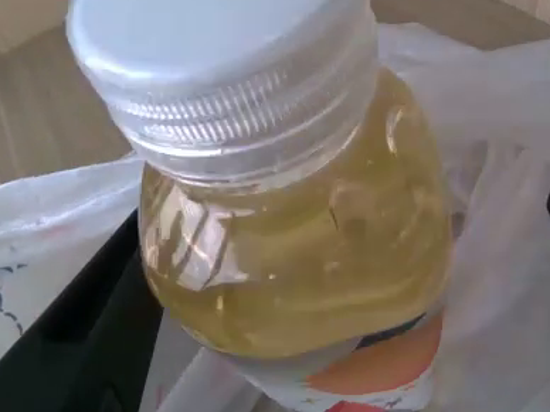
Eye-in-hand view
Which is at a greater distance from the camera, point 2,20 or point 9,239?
point 2,20

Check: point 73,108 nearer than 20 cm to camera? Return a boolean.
false

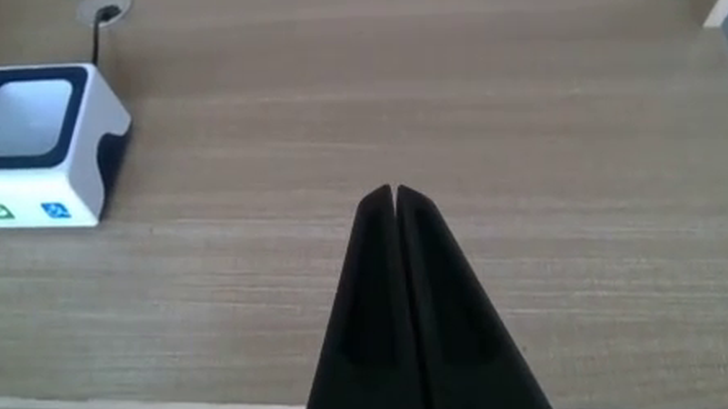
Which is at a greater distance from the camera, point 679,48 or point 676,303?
point 679,48

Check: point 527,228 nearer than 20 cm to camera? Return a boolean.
false

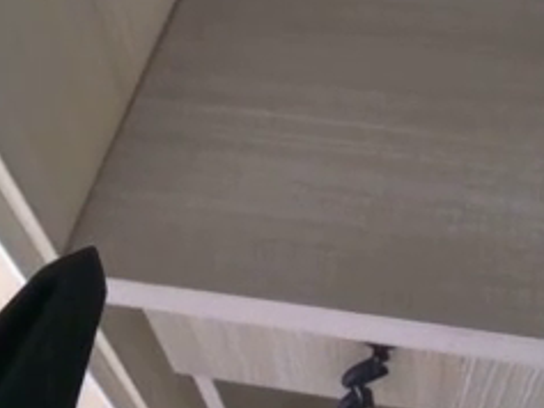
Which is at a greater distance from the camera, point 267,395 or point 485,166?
point 267,395

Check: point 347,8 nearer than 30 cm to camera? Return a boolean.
false

